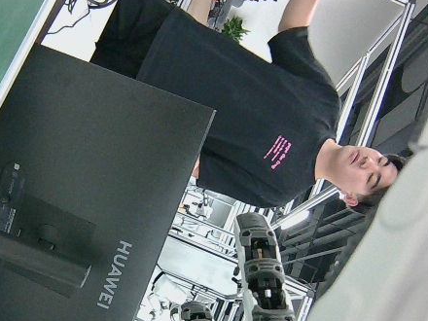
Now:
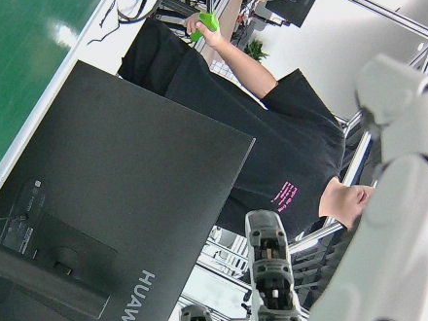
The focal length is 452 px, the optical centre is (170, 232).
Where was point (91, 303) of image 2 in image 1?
[74, 273]
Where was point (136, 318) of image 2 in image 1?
[117, 286]
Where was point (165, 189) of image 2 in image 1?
[136, 163]
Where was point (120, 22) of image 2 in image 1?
[90, 8]
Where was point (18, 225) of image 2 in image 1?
[2, 207]
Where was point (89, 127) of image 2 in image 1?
[61, 110]
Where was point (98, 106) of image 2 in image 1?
[68, 89]
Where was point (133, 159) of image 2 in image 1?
[104, 137]
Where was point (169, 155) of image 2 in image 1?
[137, 131]
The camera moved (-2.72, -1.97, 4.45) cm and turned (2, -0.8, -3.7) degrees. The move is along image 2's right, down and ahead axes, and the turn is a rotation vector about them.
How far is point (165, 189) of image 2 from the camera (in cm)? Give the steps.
Match in image 1: (136, 163)
Lens distortion: small
With the camera's turn undone = (136, 163) rotated by (-2, 0.8, 3.7) degrees = (146, 177)
Shift in x = 146 - 165 = -19 px
Pixels from centre = 146 - 170 = -24 px
Depth = (focal length × move right - pixels from centre × move ahead) / shift = (452 × (-2.72) - (-24) × 4.45) / (-19) = (-1229.44 - (-106.8)) / (-19) = -1122.64 / (-19) = 59.1 cm
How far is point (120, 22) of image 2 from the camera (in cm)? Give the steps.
Match in image 1: (90, 8)
Lens distortion: small
With the camera's turn undone = (90, 8) rotated by (-2, 0.8, 3.7) degrees = (112, 23)
Shift in x = 112 - 120 = -8 px, too small to triangulate
Estimated depth ≈ 111.5 cm
